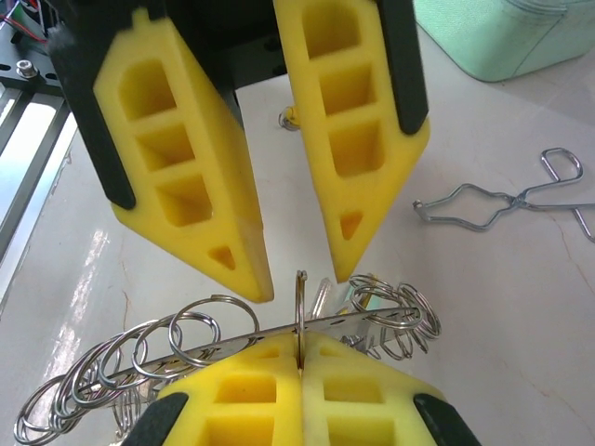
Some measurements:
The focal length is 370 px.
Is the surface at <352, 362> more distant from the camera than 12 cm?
no
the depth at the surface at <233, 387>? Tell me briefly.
Roughly 7.2 cm from the viewpoint.
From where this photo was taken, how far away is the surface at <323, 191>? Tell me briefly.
Somewhere near 7.7 cm.
